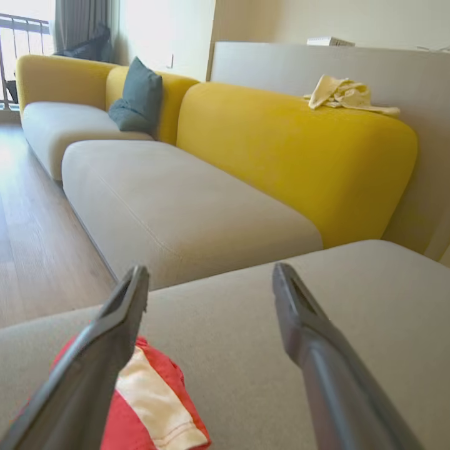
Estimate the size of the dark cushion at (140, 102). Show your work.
Physical size ≈ 31.2 cm
Endpoints: (127, 131), (155, 73)
Size in the image = √((155 - 127)² + (131 - 73)²) = 64 px
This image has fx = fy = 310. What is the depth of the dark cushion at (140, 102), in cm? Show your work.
Depth = focal length × physical size / size in the image = 310 × 31.2 / 64 = 151.1 cm
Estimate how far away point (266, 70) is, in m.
1.30
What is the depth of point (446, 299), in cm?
60.6
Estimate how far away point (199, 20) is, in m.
1.66
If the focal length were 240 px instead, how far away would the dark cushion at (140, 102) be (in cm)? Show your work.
Depth = focal length × physical size / size in the image = 240 × 31.2 / 64 = 117.0 cm
